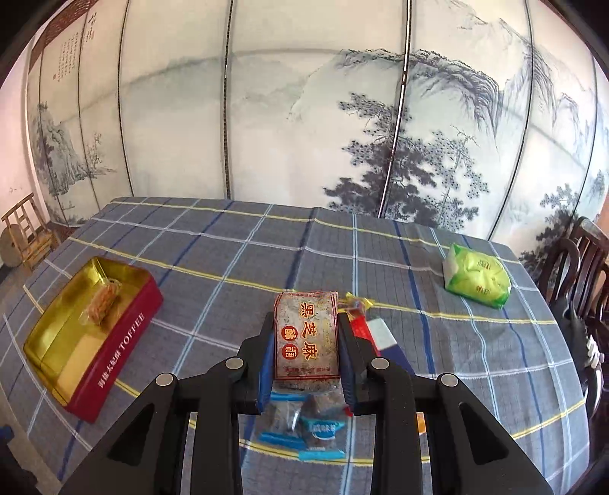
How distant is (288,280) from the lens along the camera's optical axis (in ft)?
1.20

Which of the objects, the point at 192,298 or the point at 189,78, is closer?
the point at 192,298

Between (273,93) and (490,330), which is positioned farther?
(273,93)

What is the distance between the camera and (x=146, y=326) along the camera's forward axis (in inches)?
10.47

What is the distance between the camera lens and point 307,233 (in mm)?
474

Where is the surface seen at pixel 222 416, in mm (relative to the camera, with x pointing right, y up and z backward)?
(-22, -43, -50)

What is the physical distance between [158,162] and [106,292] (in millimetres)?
629

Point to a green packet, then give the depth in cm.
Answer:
(477, 280), 32.6 cm

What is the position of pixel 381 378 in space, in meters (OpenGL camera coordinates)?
(0.025, -0.040, -0.068)

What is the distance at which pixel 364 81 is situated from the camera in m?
0.47

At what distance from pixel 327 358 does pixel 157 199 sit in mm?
711

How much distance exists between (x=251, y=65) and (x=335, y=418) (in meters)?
0.78

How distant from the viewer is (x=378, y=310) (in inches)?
12.77

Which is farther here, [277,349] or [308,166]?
[308,166]

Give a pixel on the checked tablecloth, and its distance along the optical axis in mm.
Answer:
(266, 259), 404 mm

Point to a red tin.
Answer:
(113,354)

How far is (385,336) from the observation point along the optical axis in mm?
274

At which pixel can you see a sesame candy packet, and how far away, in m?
(306, 338), 0.102 m

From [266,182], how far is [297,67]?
370 millimetres

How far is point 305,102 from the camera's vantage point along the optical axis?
0.53 m

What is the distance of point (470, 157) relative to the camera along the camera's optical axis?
544 mm
